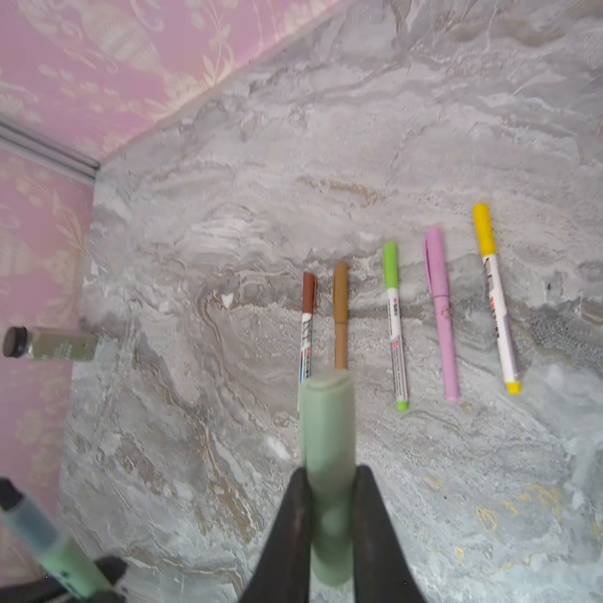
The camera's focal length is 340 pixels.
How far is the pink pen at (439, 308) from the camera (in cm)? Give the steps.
True span: about 13.6 cm
Edges: (431, 228), (450, 400)
Span in the image = sqrt((450 - 431)^2 + (400 - 228)^2) = 173 px
Depth = focal length * true span / span in the image = 340 * 13.6 / 173 = 26.7 cm
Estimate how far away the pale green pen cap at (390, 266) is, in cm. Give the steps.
True span: about 4.1 cm
Edges: (389, 241), (392, 287)
Span in the image = sqrt((392 - 389)^2 + (287 - 241)^2) = 46 px
Depth = focal length * true span / span in the image = 340 * 4.1 / 46 = 30.3 cm
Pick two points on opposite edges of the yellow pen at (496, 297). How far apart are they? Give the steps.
True span: about 14.1 cm
Edges: (479, 204), (514, 393)
Span in the image = sqrt((514 - 479)^2 + (393 - 204)^2) = 192 px
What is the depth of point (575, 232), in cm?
25.3
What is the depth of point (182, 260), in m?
0.49
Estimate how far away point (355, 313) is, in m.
0.33
